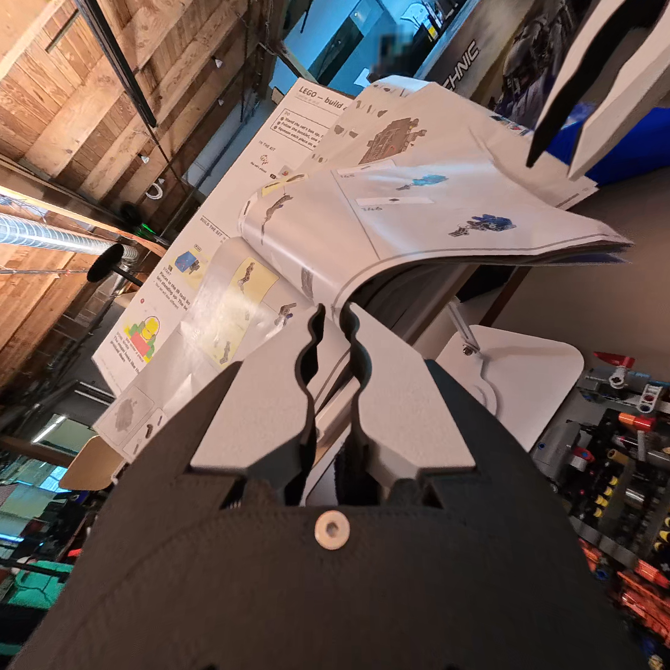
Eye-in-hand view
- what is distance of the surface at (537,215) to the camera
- 170 millimeters
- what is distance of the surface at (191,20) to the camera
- 3786 millimeters
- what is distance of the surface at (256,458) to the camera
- 65 millimeters
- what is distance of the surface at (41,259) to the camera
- 3943 millimeters
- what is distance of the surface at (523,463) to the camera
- 64 millimeters
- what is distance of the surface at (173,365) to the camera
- 290 millimeters
